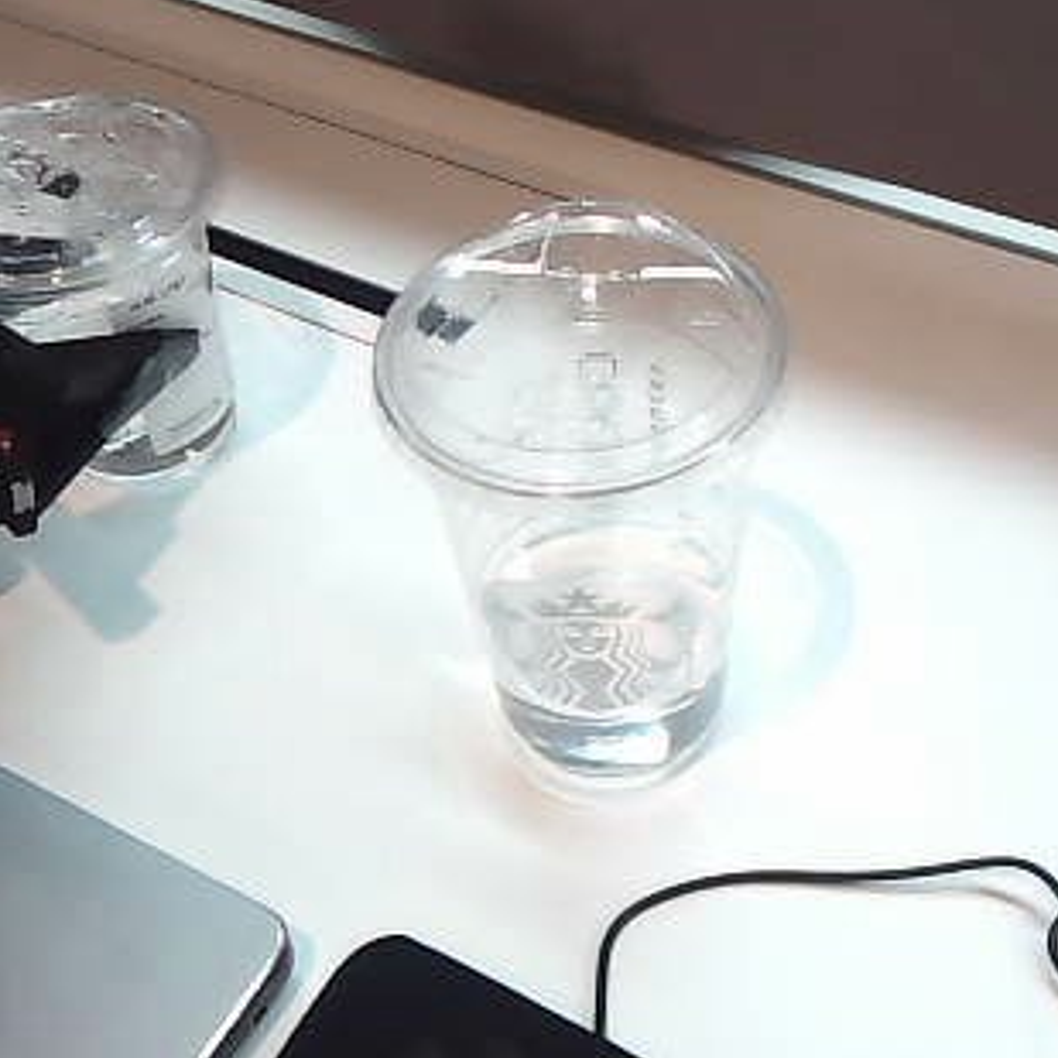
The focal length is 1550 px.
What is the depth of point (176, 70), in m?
0.71
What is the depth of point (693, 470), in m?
0.34
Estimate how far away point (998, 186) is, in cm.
56.5
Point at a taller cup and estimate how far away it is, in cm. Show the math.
Position in the image: (583, 364)
Edges: (457, 550), (758, 428)
Span in pixels = sqrt((758 - 457)**2 + (550 - 428)**2) = 325 px
Real span ~ 7.8 cm
Distance from the camera = focal length * real span / span in pixels = 1550 * 7.8 / 325 = 37.2 cm
